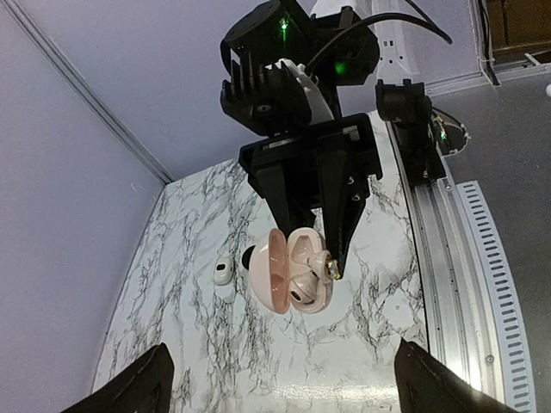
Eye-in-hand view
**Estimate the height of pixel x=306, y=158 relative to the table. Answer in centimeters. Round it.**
27

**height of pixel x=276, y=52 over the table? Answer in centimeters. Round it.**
32

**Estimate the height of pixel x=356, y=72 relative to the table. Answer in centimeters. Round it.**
26

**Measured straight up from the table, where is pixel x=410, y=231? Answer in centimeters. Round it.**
0

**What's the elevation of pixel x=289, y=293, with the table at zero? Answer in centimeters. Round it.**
25

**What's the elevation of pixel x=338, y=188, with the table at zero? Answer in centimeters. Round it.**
26

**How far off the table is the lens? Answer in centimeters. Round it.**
38

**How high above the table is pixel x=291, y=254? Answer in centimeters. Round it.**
26

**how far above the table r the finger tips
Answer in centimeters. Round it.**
29

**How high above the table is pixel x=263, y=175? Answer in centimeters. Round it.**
27

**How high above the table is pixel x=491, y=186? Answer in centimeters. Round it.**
0

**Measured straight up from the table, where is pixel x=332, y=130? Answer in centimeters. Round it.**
27

